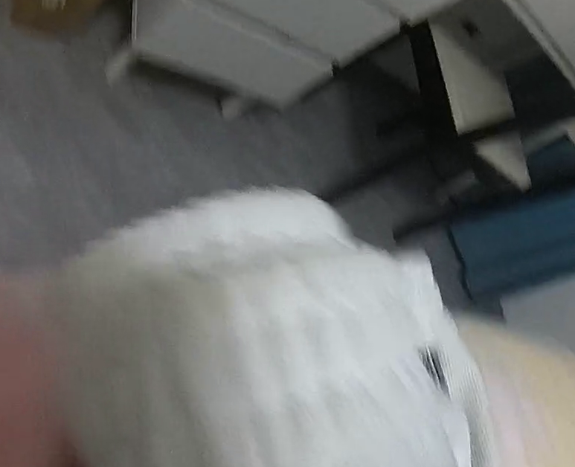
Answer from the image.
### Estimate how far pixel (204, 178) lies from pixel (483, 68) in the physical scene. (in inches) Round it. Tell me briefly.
Straight-line distance, pixel (483, 68) to pixel (204, 178): 32 in.

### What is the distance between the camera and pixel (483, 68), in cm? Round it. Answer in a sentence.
The camera sees pixel (483, 68) at a depth of 141 cm.

